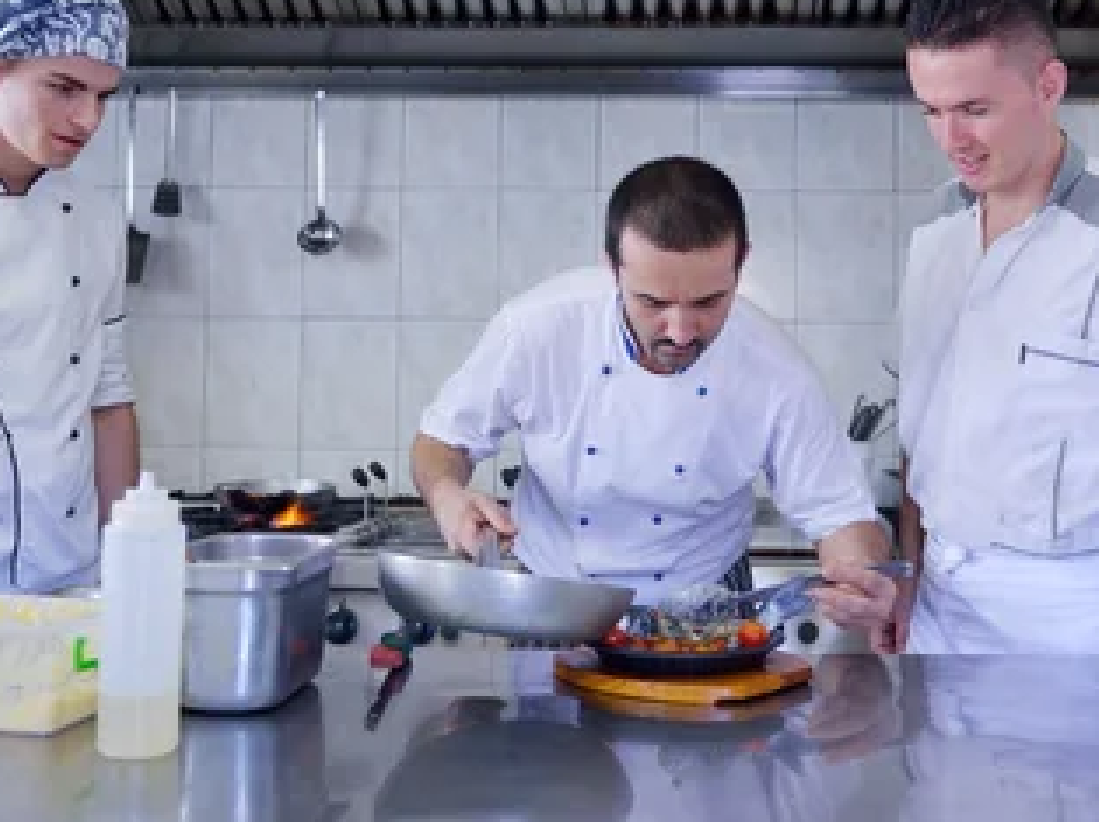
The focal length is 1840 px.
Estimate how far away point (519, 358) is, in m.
2.499
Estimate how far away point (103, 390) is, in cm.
255.3
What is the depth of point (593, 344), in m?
2.498
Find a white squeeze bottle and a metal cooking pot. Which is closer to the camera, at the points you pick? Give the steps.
White squeeze bottle: at (141, 624), depth ≈ 157.9 cm
Metal cooking pot: at (498, 599), depth ≈ 181.8 cm
Compare the depths: 157.9 < 181.8
Closer: white squeeze bottle
